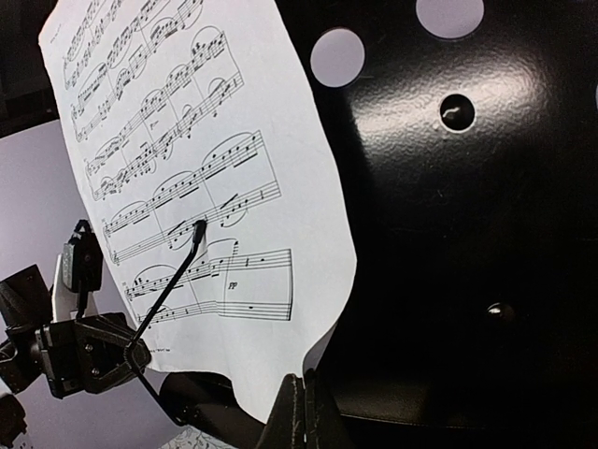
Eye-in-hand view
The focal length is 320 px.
The range from the camera to pixel (340, 222) is 0.106 m.
Subtracting the depth of pixel (386, 142) from that of pixel (30, 208) gives 0.505 m.
Of pixel (50, 167) and pixel (546, 357), the one nearer the lens is pixel (546, 357).
The camera is separated from pixel (571, 144) by 0.064 m.
From the look of it, pixel (469, 328) is 0.092 m from the camera.
The direct distance between pixel (571, 144) and pixel (386, 142) works out to 0.059 m.
